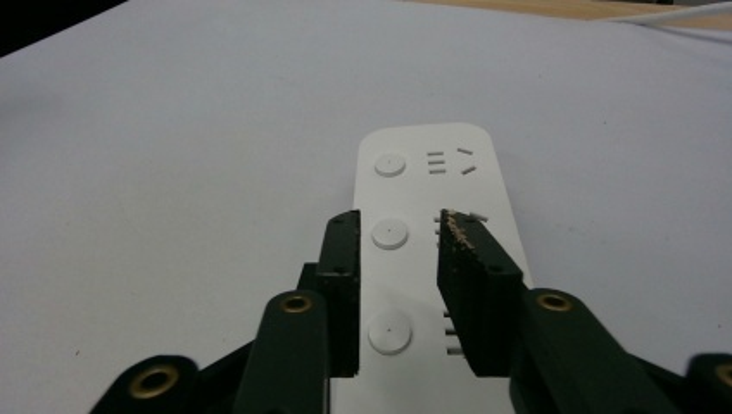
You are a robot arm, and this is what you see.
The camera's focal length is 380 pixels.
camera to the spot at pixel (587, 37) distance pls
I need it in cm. Approx. 29.5 cm.
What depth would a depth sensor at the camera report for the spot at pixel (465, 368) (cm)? Approx. 11.5 cm.
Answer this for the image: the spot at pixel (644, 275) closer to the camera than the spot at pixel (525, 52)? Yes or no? Yes.
